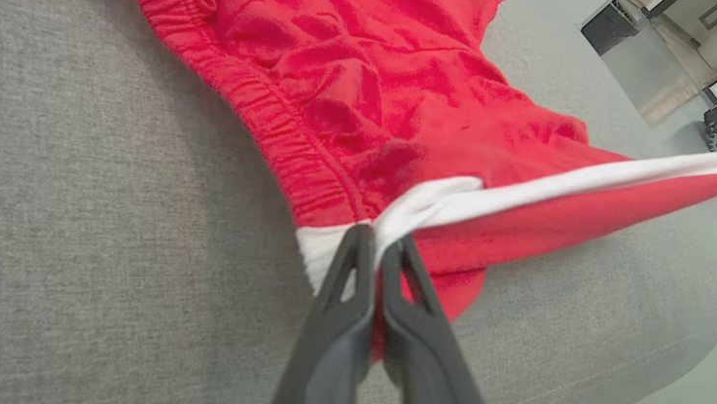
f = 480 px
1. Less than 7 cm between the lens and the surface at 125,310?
no
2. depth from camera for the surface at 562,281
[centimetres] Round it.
The distance between the lens and the surface at 562,281 is 27 cm.
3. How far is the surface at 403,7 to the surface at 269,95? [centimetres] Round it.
Between the surface at 403,7 and the surface at 269,95, the distance is 15 cm.
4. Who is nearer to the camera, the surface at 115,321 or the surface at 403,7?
When the surface at 115,321 and the surface at 403,7 are compared by distance to the camera, the closer is the surface at 115,321.
